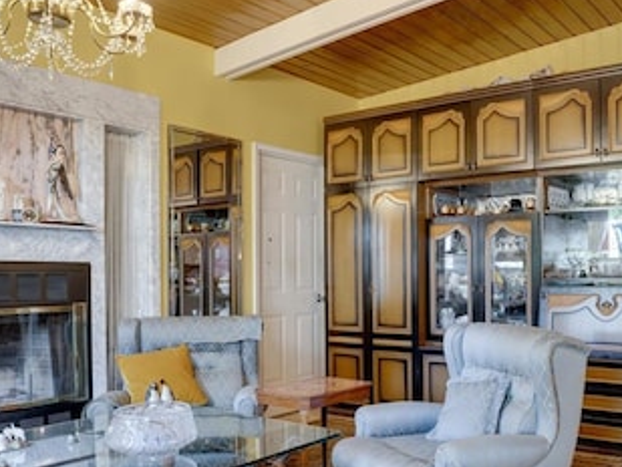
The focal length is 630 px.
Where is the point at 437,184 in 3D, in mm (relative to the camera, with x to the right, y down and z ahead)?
(1023, -394, 5003)

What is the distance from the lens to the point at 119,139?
474cm

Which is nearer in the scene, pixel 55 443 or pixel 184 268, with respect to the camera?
pixel 55 443

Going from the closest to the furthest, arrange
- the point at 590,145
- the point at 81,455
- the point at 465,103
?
the point at 81,455, the point at 590,145, the point at 465,103

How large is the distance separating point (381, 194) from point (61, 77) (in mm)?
2363

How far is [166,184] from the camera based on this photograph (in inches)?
188

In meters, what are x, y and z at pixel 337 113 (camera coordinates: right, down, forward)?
(0.28, -1.11, 6.11)

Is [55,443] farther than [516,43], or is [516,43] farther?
[516,43]

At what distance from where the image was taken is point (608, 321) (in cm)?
391

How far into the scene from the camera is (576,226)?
4.52 m

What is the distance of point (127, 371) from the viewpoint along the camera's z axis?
149 inches

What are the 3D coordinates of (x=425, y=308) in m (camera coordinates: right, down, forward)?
(0.93, 0.60, 4.98)

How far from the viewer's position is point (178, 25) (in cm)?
473

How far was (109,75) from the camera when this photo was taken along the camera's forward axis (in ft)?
14.8

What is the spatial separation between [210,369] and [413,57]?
9.92 ft

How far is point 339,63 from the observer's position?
5434 mm

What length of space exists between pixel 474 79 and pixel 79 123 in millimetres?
3181

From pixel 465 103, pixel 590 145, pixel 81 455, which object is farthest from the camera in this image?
pixel 465 103

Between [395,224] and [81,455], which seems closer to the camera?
[81,455]

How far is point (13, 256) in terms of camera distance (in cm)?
406

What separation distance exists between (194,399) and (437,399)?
6.36ft

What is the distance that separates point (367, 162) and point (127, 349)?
8.08 ft

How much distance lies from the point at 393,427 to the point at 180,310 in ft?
7.83
